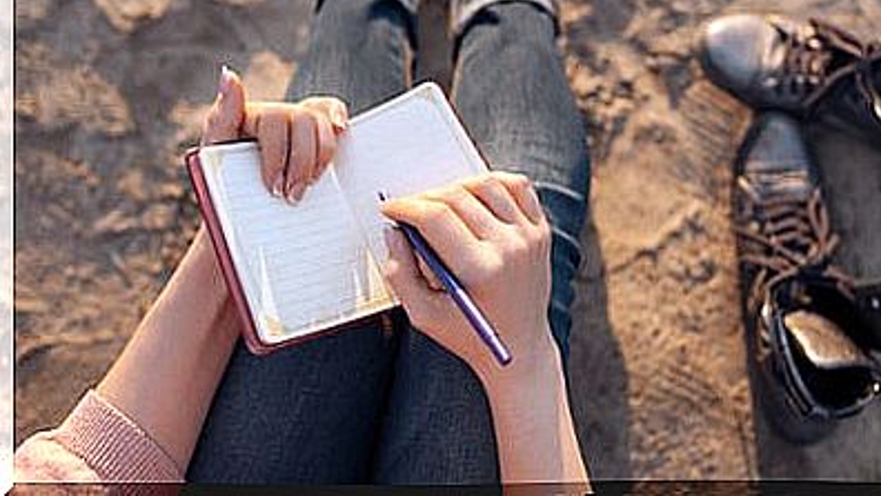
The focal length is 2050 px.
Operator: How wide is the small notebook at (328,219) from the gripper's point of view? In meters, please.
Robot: 0.176 m.
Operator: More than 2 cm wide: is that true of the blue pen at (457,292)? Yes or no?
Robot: No.
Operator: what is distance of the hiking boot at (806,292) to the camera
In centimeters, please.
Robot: 159.1 cm.
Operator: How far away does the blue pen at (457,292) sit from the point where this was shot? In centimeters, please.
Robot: 119.4 cm.
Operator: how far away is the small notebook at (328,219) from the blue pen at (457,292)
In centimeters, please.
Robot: 12.3 cm.
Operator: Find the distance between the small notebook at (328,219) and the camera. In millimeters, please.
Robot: 1276 mm.
